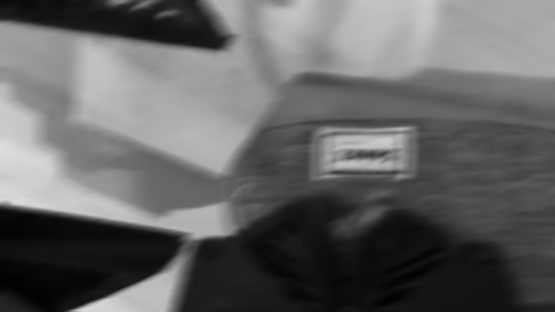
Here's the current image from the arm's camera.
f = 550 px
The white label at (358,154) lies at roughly 21.6 cm from the camera.
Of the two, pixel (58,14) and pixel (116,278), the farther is pixel (116,278).
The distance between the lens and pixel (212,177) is 29.3 cm.
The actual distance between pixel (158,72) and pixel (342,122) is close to 10.1 cm.
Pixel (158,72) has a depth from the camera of 27.2 cm.
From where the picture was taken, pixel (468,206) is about 20.3 cm away.
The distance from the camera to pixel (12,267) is 22.7 cm.
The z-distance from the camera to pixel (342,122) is 22.0 cm.
